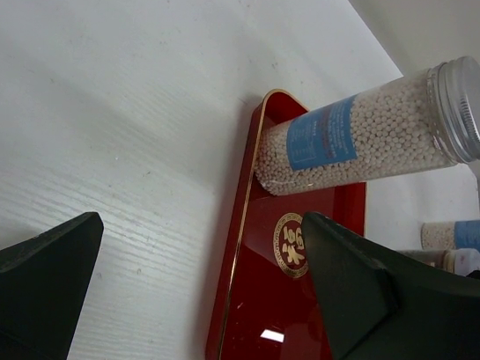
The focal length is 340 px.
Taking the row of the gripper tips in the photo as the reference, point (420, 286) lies below it.
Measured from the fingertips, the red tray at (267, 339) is 16 centimeters away.
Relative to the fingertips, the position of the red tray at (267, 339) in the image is lower.
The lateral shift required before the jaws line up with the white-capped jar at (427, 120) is 12 centimeters right.
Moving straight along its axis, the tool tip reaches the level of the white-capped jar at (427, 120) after 6 centimeters.
